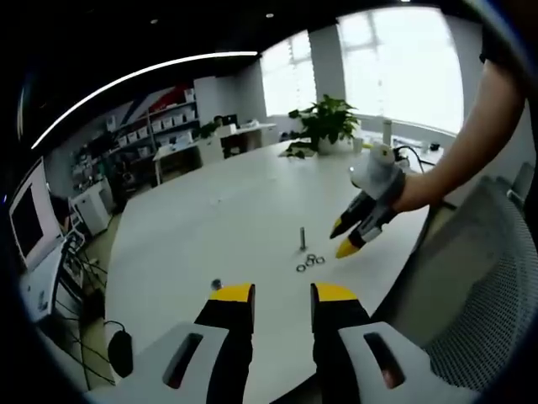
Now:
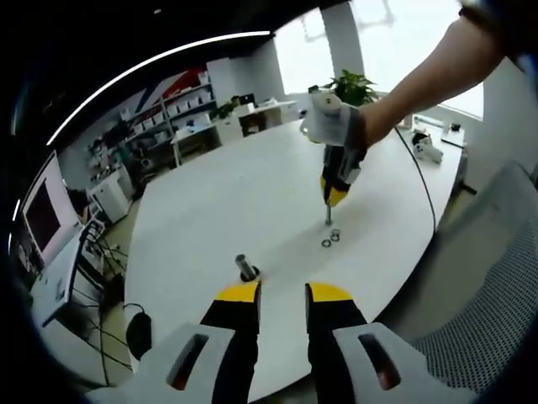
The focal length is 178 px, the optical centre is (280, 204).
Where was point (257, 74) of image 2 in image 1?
[241, 95]
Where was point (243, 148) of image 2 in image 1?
[225, 169]
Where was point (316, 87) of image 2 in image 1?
[296, 111]
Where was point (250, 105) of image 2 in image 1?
[233, 126]
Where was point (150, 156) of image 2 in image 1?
[132, 171]
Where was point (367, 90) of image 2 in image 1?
[347, 115]
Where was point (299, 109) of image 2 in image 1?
[280, 132]
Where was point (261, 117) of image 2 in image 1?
[243, 139]
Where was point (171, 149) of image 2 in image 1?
[152, 166]
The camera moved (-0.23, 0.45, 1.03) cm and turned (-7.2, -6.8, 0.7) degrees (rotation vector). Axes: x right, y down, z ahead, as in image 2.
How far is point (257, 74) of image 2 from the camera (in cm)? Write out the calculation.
Same point in image 1: (241, 95)
Lens distortion: too large to triangulate
Depth ≈ 399.9 cm
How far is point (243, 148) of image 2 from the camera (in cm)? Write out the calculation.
Same point in image 1: (225, 169)
Lens distortion: small
With the camera's turn undone = (225, 169) rotated by (7.2, 6.8, -0.7) degrees = (245, 147)
Parallax in x = 245 - 243 = 2 px, too small to triangulate
Depth ≈ 96.1 cm
